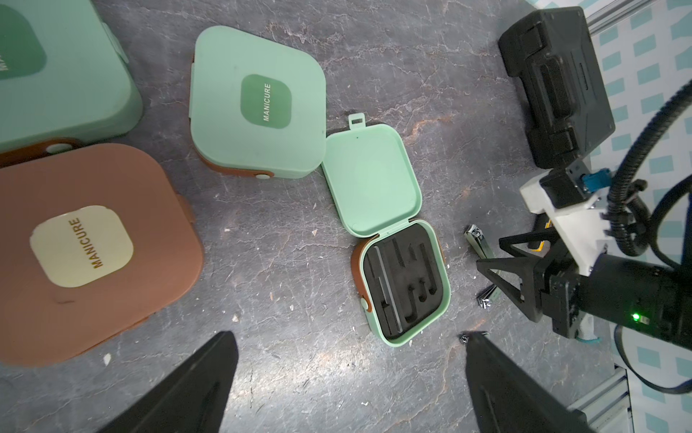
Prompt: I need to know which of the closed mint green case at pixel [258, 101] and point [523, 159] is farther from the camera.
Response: point [523, 159]

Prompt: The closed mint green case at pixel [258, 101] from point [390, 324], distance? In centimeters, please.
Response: 23.5

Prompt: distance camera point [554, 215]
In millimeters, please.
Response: 229

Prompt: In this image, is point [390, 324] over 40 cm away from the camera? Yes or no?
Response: no

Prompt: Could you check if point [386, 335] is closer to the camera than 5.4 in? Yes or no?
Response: no

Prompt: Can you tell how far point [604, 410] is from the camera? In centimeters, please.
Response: 45.6

